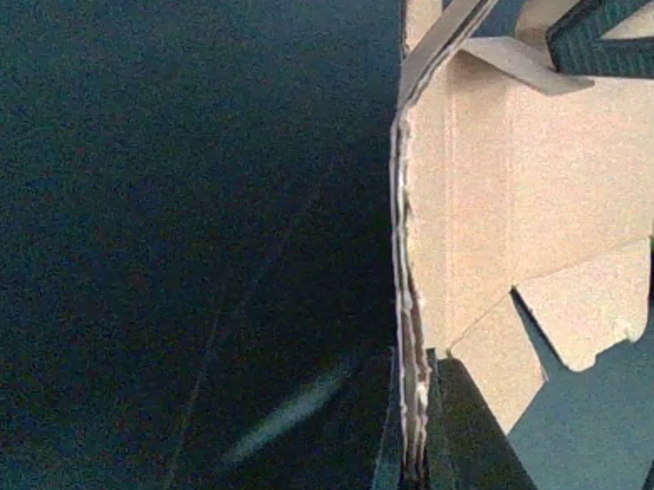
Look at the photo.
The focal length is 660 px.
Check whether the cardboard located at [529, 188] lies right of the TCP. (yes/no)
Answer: Yes
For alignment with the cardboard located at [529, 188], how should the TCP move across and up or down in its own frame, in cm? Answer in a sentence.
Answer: It's 4.7 cm to the right and 5.8 cm down in the gripper's frame.
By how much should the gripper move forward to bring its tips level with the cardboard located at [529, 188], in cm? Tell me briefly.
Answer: The cardboard located at [529, 188] is 17.4 cm ahead.
